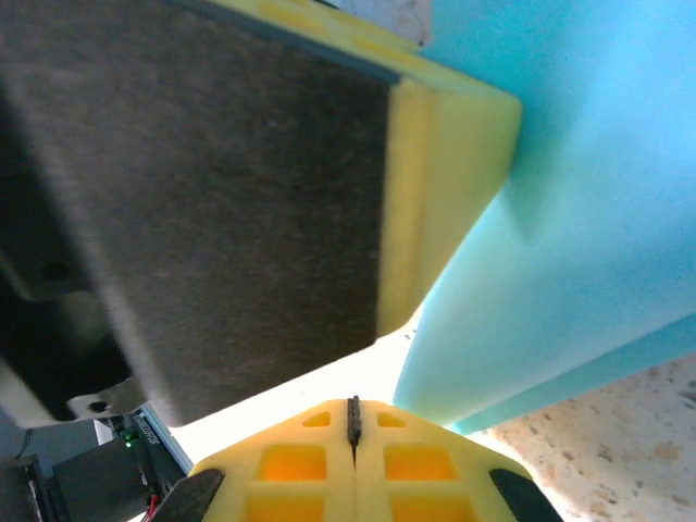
> What's the range from the camera to the spot at pixel [369, 368], in cm?
About 12.0 centimeters.
> What's the range from the camera to the spot at pixel [561, 145], in cm?
About 7.0 centimeters.
> What's the range from the camera to the spot at pixel [26, 420], in cm?
About 6.2 centimeters.
> What's the range from the camera to the sheet at [566, 218], in cm?
About 7.2 centimeters.
> What's the range from the camera to the spot at pixel [584, 175], in cm?
About 6.8 centimeters.
> What's the range from the camera to the spot at pixel [558, 436], in cm?
About 8.1 centimeters.
> What's the range from the camera to the spot at pixel [572, 328], in cm?
About 7.5 centimeters.
